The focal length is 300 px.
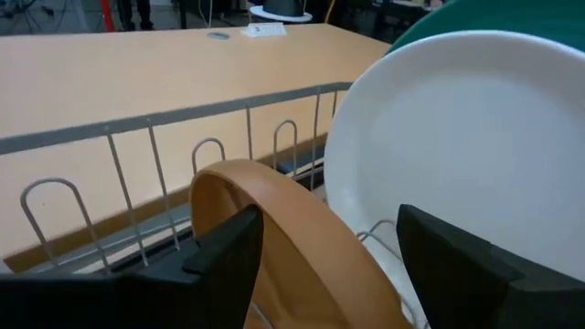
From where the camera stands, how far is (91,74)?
597 mm

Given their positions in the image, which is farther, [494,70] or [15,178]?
[15,178]

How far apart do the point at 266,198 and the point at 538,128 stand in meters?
0.175

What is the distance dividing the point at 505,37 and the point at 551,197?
99mm

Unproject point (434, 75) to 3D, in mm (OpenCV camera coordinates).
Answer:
(99, -66, 210)

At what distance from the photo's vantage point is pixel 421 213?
0.305 ft

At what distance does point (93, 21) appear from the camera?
2332mm

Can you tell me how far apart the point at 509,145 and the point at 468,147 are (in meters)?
0.025

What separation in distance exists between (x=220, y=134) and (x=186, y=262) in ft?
1.393

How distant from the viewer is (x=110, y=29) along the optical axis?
7.148ft

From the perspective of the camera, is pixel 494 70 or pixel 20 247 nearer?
pixel 494 70

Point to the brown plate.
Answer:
(273, 228)

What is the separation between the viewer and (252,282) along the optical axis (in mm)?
92

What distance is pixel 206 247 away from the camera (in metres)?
0.072

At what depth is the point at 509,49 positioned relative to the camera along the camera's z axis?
0.166 metres

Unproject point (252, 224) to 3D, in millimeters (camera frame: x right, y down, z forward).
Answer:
(-13, 17, 91)

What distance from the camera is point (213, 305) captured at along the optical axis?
0.210 feet

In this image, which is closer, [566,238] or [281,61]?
[566,238]
